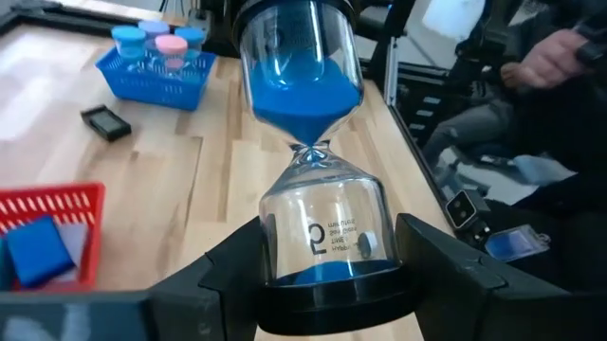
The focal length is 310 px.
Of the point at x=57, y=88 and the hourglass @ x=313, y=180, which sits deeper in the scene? the point at x=57, y=88
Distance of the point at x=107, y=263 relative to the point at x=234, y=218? 137 mm
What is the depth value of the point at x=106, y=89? 492 mm
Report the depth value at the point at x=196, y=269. 66 mm
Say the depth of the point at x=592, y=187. 662 mm
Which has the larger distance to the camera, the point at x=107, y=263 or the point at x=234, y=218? the point at x=234, y=218
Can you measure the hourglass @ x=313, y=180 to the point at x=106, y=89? 538 mm
